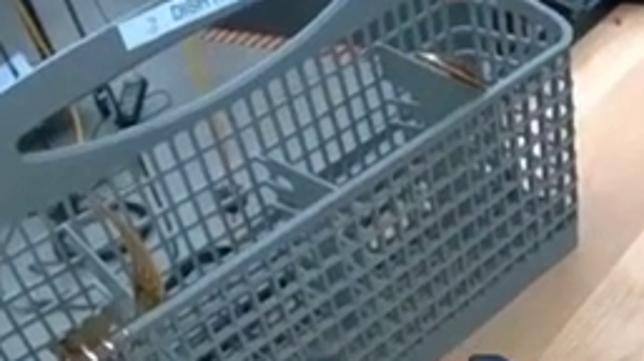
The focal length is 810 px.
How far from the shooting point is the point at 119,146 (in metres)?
0.371

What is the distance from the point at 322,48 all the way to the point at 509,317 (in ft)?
0.579

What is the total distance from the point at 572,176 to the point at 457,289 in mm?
97

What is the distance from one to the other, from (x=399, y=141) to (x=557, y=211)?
0.321 feet

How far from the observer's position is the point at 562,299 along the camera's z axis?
442 mm

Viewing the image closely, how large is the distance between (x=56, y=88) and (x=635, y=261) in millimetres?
317

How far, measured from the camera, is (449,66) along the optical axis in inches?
16.20

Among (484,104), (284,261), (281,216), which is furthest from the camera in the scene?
(281,216)

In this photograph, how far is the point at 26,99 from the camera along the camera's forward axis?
1.121 ft

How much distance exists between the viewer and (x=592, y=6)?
690 mm

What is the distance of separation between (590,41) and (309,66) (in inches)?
13.08

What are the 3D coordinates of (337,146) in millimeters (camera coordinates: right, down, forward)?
(8, -18, 455)

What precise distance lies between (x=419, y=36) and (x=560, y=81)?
85 millimetres

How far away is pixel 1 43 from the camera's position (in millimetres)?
3032

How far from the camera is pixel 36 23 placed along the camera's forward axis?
276.3 cm

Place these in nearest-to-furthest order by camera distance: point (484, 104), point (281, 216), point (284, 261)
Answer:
point (284, 261) < point (484, 104) < point (281, 216)

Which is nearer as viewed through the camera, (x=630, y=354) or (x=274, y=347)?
(x=274, y=347)

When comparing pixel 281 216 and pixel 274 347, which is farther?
pixel 281 216

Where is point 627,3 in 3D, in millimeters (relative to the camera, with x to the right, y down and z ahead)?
(266, -152, 720)

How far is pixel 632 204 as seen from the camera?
49.4 centimetres

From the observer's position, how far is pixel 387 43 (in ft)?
1.454

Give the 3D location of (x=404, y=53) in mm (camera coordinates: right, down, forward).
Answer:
(45, -68, 450)

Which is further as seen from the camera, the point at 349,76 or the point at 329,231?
the point at 349,76
